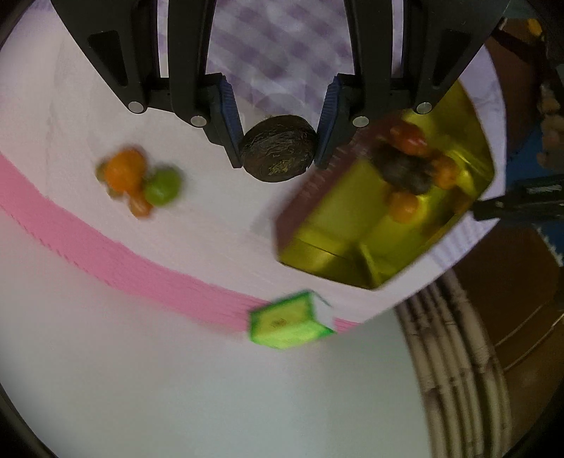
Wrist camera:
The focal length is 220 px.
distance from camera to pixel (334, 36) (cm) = 11.9
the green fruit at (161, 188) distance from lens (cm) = 16.3
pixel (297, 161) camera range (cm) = 10.3
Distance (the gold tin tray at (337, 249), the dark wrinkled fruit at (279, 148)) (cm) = 20.6
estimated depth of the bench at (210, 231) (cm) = 23.8
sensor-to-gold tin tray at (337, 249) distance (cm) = 27.4
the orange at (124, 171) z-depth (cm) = 14.7
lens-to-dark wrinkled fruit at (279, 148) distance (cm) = 9.7
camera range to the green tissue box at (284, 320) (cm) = 32.5
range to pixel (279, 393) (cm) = 37.2
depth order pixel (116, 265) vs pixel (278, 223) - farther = pixel (116, 265)
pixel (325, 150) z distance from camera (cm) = 9.7
